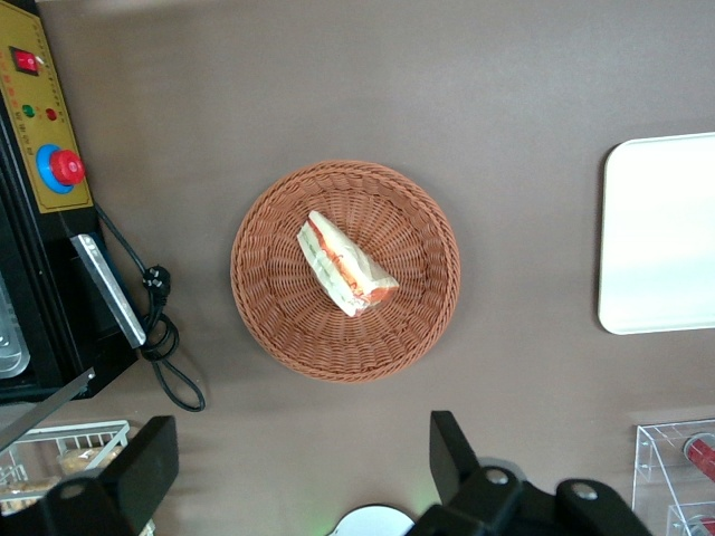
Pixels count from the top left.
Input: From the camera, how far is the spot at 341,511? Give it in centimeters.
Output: The spot at 341,511 sits about 70.8 centimeters away.
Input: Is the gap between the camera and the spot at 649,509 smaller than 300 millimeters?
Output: Nope.
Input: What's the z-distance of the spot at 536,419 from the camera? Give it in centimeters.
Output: About 65.3 centimeters from the camera.
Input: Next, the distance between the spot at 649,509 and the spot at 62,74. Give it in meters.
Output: Best guess: 1.058 meters.
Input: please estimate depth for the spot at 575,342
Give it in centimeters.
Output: I'd estimate 62.0 centimeters.
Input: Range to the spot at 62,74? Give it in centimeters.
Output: 54.7 centimeters or so.
